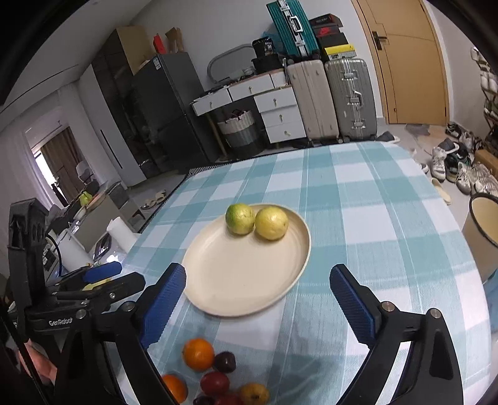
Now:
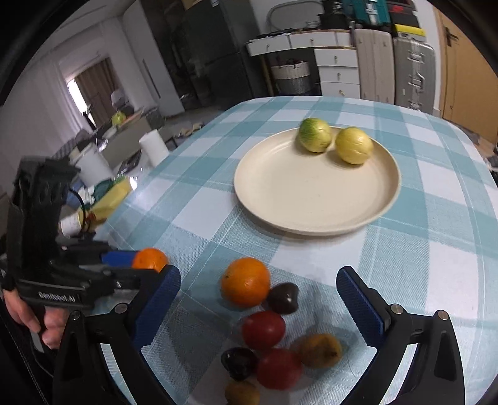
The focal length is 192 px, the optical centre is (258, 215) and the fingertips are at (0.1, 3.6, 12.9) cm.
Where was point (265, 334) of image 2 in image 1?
[215, 385]
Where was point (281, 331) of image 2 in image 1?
[226, 383]
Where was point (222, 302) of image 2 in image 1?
[187, 369]
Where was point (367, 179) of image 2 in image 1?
[286, 249]
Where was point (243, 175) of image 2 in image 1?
[187, 270]
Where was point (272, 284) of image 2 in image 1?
[215, 353]
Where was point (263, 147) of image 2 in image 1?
[201, 238]
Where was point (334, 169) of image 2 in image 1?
[258, 247]
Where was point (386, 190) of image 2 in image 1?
[302, 258]
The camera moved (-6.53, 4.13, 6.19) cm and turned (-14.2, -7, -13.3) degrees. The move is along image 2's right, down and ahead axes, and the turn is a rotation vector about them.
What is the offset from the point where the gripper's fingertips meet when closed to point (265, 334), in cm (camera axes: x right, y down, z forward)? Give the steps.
Match in image 1: (215, 385)
Lens distortion: too large to triangulate
Depth by eye ~ 11.3 cm
Right of the camera ~ 0.5 cm
Down from the camera ~ 8.1 cm
From the fingertips = (right, down, depth) - fingertips = (0.5, 8.1, 11.3) - (0.1, 3.6, 12.9) = (0.4, 4.5, -1.6) cm
If I closed now, would that point be between the fingertips? no
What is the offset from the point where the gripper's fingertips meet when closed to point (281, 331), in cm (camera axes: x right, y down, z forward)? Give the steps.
Match in image 1: (226, 383)
Lens distortion: too large to triangulate
Depth by eye ~ 11.7 cm
Right of the camera ~ 1.6 cm
Down from the camera ~ 8.2 cm
From the fingertips = (right, down, depth) - fingertips = (1.6, 8.2, 11.7) - (0.1, 3.6, 12.9) = (1.5, 4.6, -1.2) cm
If I closed now, would that point be between the fingertips? no
